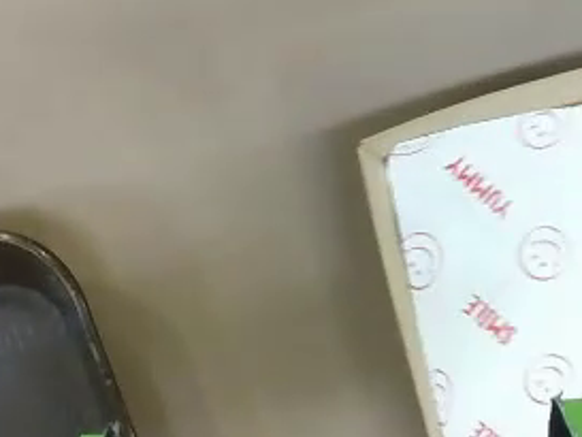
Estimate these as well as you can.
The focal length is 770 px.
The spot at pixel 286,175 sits 0.246 meters from the camera.
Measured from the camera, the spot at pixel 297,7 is 0.240 meters away.
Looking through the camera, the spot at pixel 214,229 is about 0.249 meters away.
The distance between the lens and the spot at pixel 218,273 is 0.250 meters.
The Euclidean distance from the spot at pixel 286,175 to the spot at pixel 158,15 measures 0.067 meters.
